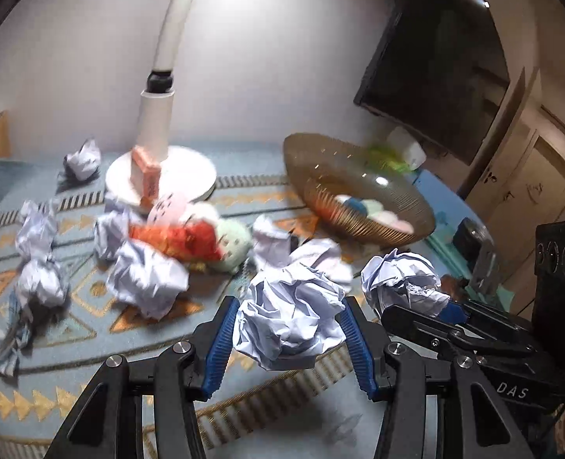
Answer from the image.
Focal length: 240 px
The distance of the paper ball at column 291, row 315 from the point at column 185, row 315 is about 12.4 centimetres.
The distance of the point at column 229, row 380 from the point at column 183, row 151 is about 32.3 centimetres.
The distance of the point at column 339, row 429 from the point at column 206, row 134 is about 44.8 centimetres.
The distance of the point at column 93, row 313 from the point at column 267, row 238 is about 16.8 centimetres.
